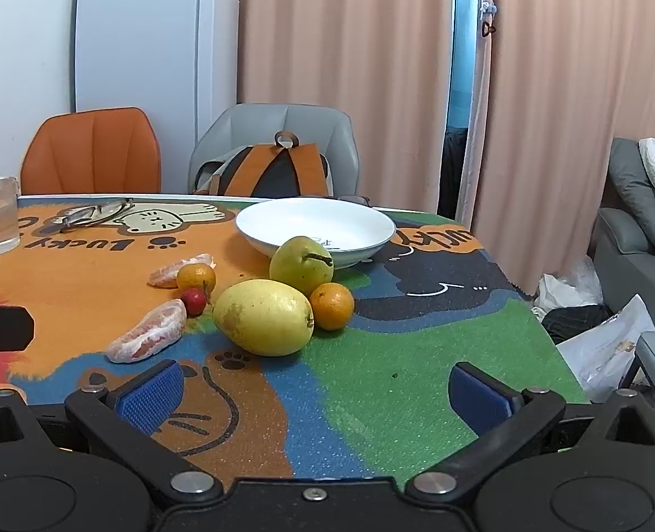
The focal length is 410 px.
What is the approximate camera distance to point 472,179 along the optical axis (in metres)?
1.746

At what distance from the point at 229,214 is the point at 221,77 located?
2.961ft

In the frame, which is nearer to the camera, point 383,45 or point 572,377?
point 572,377

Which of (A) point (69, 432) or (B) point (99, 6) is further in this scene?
(B) point (99, 6)

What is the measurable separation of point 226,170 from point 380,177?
0.906 meters

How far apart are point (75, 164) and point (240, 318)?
1171 millimetres

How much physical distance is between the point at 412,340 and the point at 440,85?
4.984ft

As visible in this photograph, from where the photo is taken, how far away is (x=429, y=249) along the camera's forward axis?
568 mm

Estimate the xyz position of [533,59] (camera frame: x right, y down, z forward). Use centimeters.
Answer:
(92.2, -91.5, 150.4)

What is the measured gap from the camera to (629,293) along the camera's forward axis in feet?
4.894

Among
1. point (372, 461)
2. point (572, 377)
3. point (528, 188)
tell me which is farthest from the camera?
point (528, 188)

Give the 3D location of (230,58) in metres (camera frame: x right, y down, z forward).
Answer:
(-0.377, -0.822, 1.453)

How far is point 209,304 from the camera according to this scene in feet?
1.303

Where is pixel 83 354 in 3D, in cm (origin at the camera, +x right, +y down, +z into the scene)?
(-20.9, 7.6, 30.3)

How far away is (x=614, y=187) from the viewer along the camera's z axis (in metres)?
1.757

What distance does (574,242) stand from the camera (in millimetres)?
1890

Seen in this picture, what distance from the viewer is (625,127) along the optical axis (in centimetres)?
167.4

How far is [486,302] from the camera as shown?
438mm

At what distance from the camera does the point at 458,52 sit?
5.269ft

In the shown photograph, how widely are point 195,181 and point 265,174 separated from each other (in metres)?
0.205

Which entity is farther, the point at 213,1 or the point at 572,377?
the point at 213,1

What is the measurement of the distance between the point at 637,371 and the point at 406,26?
155.2cm

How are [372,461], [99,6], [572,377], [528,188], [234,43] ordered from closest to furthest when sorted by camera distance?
[372,461] → [572,377] → [99,6] → [234,43] → [528,188]
